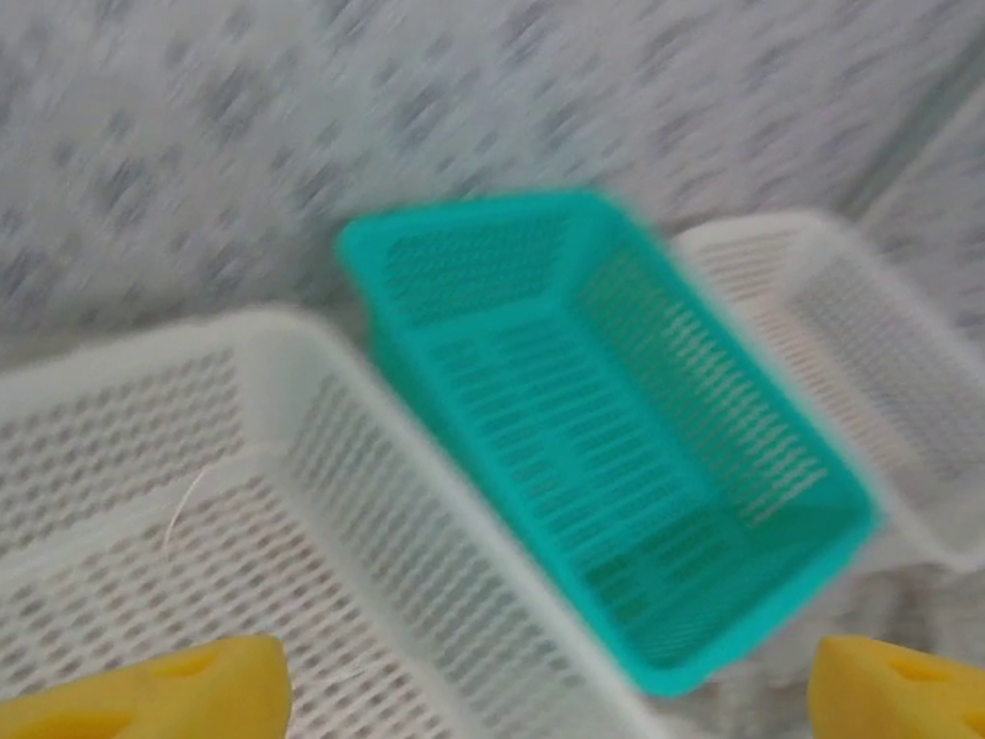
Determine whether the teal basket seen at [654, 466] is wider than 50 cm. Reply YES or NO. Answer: NO.
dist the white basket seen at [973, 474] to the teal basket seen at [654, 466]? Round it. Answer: 34 cm.
